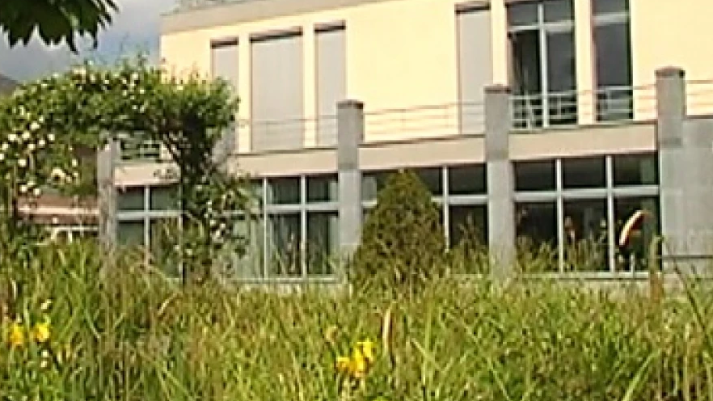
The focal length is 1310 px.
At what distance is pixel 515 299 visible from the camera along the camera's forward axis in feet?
26.1

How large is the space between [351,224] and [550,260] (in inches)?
596

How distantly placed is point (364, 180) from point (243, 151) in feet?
10.6

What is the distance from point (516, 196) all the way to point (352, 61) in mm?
5008

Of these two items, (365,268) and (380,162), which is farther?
(380,162)

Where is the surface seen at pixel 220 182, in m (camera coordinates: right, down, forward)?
(-2.01, -0.27, 19.35)

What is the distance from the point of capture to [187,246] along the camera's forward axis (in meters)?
8.33

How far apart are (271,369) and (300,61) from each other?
22.3 meters

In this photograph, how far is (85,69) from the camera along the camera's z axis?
1905cm

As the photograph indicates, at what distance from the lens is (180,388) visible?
4.44m

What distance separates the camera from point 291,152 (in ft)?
85.5

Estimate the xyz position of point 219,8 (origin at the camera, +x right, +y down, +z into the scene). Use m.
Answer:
(-2.96, -4.15, 28.17)

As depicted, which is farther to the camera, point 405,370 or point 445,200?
point 445,200

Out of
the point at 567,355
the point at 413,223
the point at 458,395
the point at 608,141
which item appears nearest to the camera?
the point at 458,395

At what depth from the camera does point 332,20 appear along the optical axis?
26619mm

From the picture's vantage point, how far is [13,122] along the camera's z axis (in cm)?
1589

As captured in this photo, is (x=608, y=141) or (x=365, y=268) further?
(x=608, y=141)

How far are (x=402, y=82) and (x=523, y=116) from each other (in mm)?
2768

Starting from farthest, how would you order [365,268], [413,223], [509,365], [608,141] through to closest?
[608,141] > [413,223] > [365,268] > [509,365]

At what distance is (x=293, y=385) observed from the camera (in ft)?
15.6

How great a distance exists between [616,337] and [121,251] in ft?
10.2

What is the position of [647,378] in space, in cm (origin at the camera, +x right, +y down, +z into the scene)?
(158, 97, 711)

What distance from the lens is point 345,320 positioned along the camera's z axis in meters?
6.47
